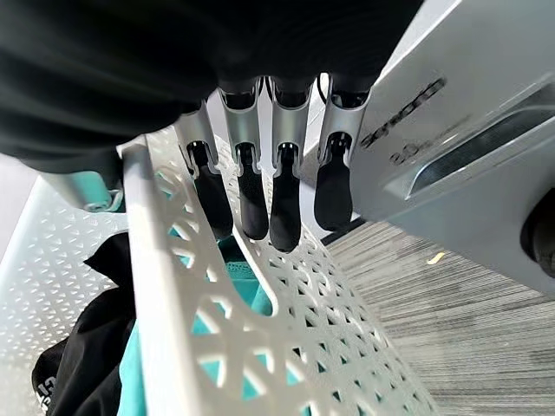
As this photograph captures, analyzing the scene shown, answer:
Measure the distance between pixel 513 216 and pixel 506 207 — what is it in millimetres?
22

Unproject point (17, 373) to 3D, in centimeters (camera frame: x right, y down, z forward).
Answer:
(-22.3, 13.7, 24.1)

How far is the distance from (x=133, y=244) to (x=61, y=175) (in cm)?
3.4

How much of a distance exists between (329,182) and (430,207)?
0.27 m

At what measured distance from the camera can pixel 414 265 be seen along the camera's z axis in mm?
994

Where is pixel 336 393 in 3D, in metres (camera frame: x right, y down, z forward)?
(0.023, 0.054, 0.086)

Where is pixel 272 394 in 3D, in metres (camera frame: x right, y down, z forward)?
(0.002, 0.040, 0.063)

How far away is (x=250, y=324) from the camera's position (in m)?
0.07

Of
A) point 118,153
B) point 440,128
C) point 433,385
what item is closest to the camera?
point 118,153

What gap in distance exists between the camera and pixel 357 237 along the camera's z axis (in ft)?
4.24

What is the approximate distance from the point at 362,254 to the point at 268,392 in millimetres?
1255

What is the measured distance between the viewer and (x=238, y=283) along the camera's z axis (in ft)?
0.42

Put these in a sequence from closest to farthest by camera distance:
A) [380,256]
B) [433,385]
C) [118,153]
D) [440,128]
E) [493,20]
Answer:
[118,153]
[493,20]
[440,128]
[433,385]
[380,256]

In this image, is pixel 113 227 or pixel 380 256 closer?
pixel 113 227

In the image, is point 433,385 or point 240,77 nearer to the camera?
point 240,77

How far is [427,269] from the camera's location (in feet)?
3.11

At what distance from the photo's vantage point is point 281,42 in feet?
0.23

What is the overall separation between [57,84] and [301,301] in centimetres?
9.9

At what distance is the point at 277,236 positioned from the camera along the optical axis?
0.12 m

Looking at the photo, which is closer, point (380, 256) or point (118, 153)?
point (118, 153)

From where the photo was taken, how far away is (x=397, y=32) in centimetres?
7.3

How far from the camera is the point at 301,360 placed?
7.9 cm

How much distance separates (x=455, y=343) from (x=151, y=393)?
1011 mm
